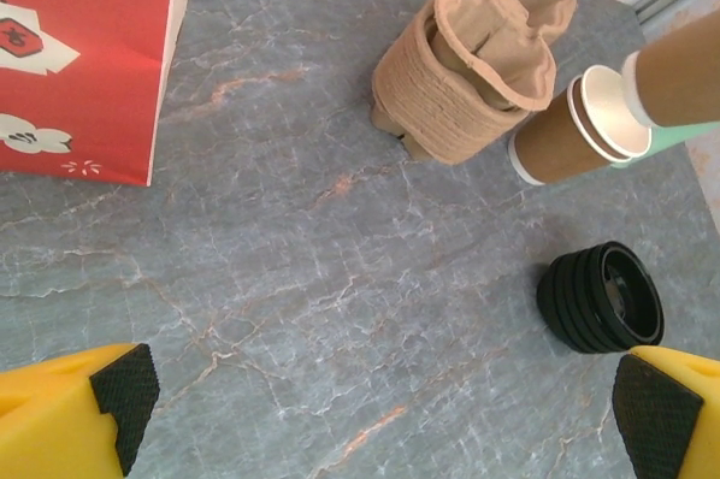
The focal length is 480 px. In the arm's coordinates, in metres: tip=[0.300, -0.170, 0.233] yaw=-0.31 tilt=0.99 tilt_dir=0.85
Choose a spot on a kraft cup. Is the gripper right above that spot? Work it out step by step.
Kraft cup: pixel (704, 74)
Going straight down, the gripper lands at: (186, 392)
Gap right in the picture ~ 0.257 m
Gap up in the picture ~ 0.190 m
Picture right, in the arm's axes = (cos(yaw), sin(yaw)) = (cos(-0.31), sin(-0.31)) = (0.952, -0.305)
Picture up, in the arm's axes = (-sin(yaw), cos(yaw)) = (0.305, 0.952)
Move = gap right * picture right + gap up * picture up = 0.257 * (0.952, -0.305) + 0.190 * (0.305, 0.952) = (0.303, 0.102) m
Goal = tip + move = (0.300, -0.170) + (0.303, 0.102) = (0.603, -0.068) m
Distance to move = sqrt(0.303**2 + 0.102**2) = 0.320 m
Lined up (within 0.02 m)? 0.320 >= 0.02, so no
